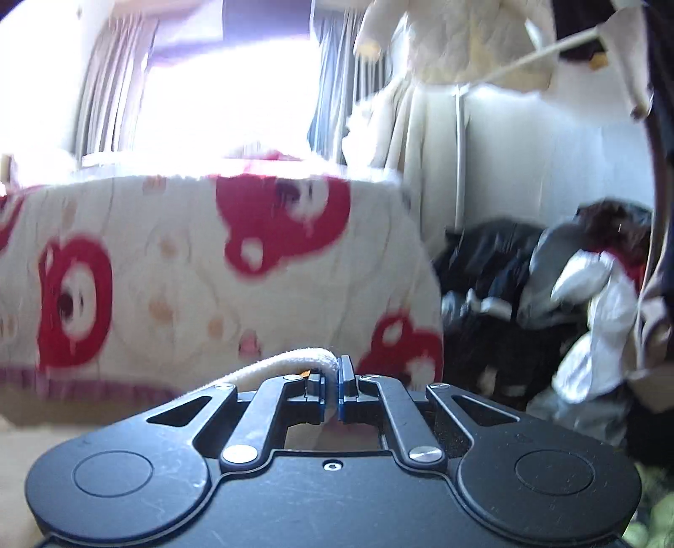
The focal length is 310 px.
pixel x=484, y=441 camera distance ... 5.7 centimetres
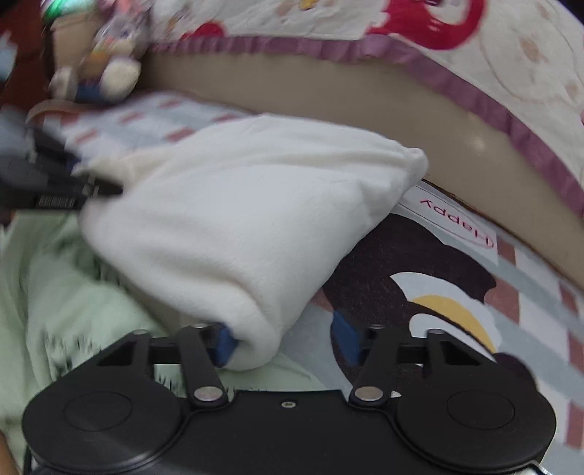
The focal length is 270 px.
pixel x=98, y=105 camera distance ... 57.7 centimetres
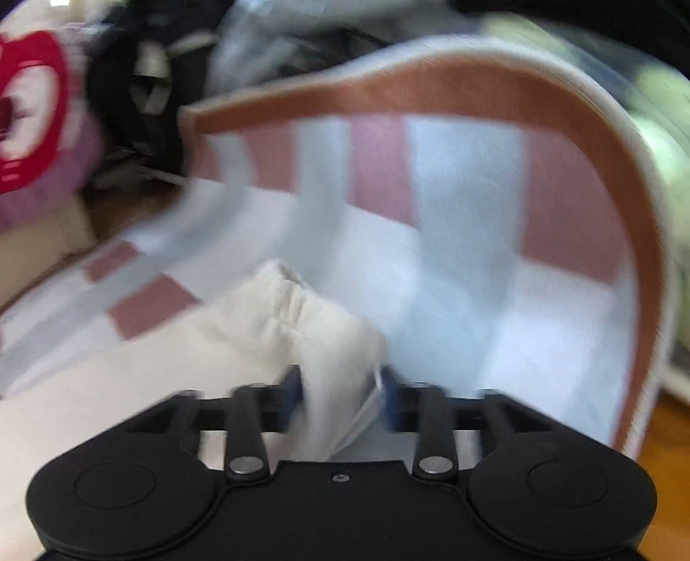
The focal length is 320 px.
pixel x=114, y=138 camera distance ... 28.8 centimetres
